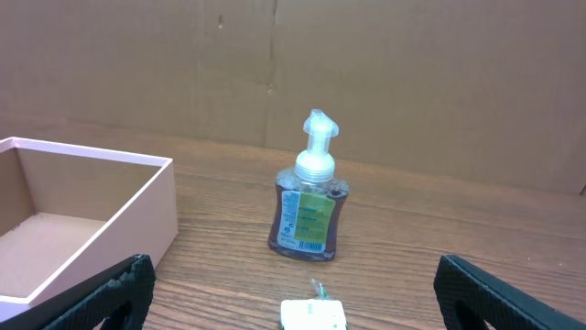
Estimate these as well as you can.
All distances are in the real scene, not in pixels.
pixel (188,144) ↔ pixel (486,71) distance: 0.58m
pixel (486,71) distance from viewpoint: 0.53m
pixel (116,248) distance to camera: 0.23m
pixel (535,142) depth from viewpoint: 0.57m
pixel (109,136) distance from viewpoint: 0.60m
